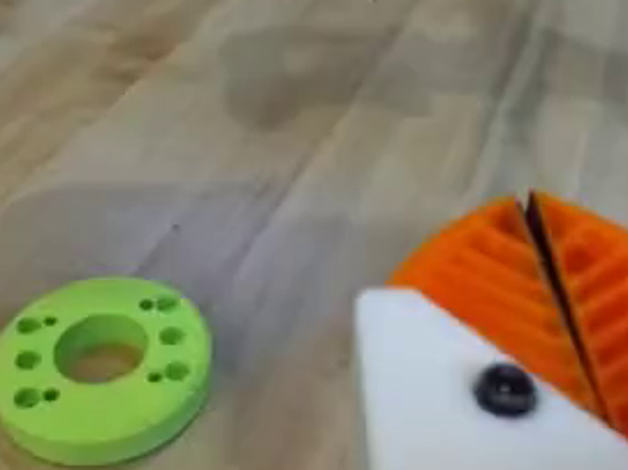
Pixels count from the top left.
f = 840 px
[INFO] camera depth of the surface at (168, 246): 424 mm.
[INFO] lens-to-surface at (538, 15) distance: 631 mm.
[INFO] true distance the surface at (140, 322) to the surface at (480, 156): 230 mm.
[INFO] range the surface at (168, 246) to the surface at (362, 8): 298 mm.
